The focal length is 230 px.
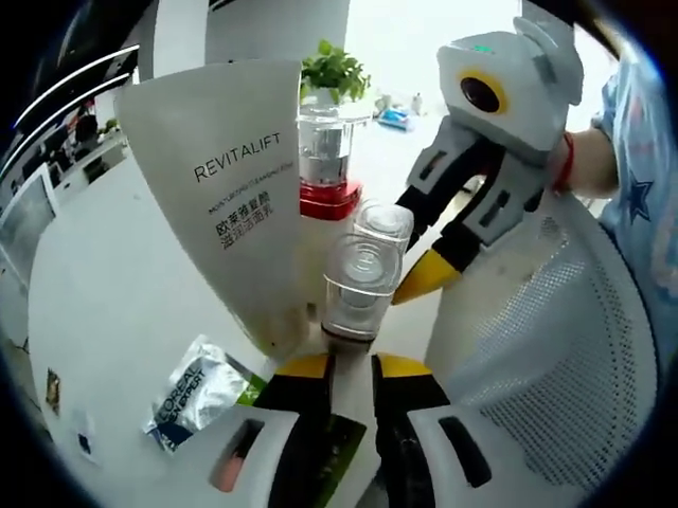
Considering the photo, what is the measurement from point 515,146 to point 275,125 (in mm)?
123

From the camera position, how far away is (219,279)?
2.63 inches

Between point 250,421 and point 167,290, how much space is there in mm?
220

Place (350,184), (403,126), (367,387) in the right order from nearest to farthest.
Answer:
(350,184), (367,387), (403,126)

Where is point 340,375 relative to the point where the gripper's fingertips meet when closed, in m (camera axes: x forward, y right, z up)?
(0.034, 0.000, -0.045)

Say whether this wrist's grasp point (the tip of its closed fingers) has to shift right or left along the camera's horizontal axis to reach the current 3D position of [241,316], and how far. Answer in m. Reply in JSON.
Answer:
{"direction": "left", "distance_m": 0.041}

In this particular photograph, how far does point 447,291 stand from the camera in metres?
0.225

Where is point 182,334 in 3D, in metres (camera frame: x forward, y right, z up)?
(0.162, -0.151, -0.076)

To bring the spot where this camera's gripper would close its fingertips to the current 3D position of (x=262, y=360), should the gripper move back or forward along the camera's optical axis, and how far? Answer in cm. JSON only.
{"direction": "forward", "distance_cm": 3.5}

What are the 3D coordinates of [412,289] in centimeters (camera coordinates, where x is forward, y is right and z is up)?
(12.9, 4.1, -2.1)

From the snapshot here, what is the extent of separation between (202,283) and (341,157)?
20.2 centimetres

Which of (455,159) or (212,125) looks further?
(455,159)

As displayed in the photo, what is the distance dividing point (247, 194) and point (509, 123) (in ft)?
0.399

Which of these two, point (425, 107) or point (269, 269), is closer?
point (269, 269)

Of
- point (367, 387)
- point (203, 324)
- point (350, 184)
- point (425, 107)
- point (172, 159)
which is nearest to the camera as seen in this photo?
point (172, 159)

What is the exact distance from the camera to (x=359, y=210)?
0.107 m

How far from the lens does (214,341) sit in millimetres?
164

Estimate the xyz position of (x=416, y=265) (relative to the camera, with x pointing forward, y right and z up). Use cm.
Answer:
(12.8, 4.3, -0.7)

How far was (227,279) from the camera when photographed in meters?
0.069

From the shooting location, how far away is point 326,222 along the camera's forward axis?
0.335 ft

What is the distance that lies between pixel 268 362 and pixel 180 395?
0.287ft

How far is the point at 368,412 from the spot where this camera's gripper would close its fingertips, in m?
0.073

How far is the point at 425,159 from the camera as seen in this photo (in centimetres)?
13.7

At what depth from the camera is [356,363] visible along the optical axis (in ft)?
0.547

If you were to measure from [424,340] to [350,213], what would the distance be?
0.143 m

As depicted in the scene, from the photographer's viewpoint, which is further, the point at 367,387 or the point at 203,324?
the point at 203,324

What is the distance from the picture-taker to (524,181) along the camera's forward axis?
9.1cm
